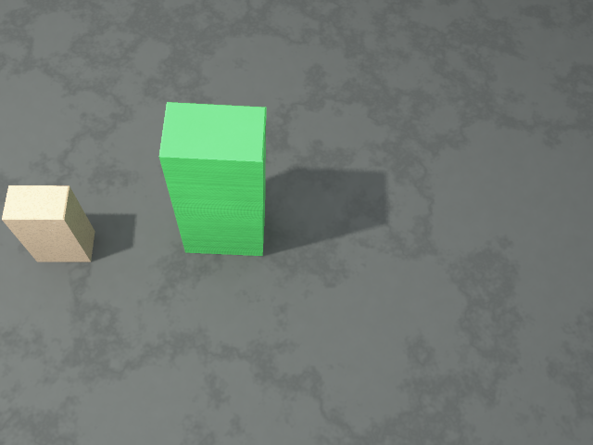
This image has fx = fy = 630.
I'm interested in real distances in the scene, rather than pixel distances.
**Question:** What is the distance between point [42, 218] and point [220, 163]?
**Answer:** Approx. 0.128 meters

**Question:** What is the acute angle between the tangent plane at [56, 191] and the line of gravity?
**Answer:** Approx. 89°

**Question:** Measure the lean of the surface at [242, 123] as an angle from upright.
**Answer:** Approx. 90°

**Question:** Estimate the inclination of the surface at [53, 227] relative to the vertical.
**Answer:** Approx. 0°

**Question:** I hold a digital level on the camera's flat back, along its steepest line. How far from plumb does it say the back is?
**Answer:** Approx. 64°

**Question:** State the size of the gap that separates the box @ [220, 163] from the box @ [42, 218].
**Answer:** Approx. 0.067 meters

